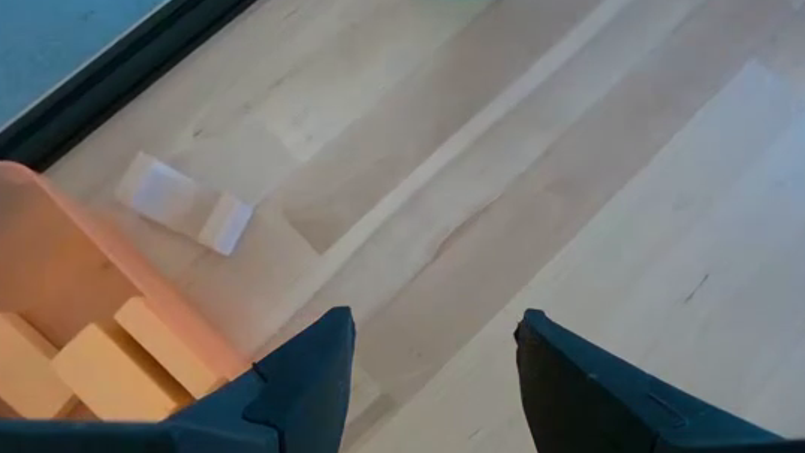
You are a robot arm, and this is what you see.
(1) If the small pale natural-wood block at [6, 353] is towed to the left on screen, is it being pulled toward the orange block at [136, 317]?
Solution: No
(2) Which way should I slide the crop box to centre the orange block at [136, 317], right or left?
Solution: Left
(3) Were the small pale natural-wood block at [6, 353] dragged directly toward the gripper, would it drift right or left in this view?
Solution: Right
